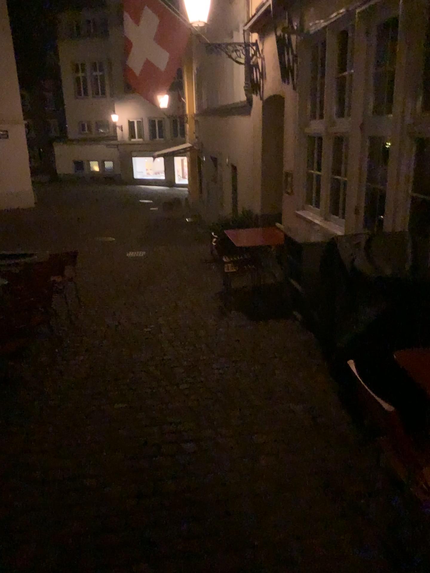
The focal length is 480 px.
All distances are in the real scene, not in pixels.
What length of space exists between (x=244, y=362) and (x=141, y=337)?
1.21 m

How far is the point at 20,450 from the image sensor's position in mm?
2803

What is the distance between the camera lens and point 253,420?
9.95 feet

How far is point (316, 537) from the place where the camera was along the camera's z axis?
2.01m

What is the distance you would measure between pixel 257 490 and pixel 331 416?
0.89 meters

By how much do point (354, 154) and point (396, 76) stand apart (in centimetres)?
99

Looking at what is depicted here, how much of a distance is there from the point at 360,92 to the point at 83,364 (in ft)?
11.2

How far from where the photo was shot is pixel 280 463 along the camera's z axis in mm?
2543

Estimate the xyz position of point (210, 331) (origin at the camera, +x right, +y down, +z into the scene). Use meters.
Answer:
(-0.04, 0.52, 4.82)

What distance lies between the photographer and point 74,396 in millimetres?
3520

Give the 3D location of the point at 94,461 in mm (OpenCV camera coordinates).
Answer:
(-675, 1017, 2676)

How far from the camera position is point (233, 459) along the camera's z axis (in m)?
2.63

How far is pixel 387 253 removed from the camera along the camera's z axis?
2.96 m

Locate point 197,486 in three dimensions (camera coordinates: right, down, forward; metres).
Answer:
(-0.09, 1.04, 2.41)

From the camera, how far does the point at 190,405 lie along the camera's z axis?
3.31 meters

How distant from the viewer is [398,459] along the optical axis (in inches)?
67.0

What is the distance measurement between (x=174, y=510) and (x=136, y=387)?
150 centimetres
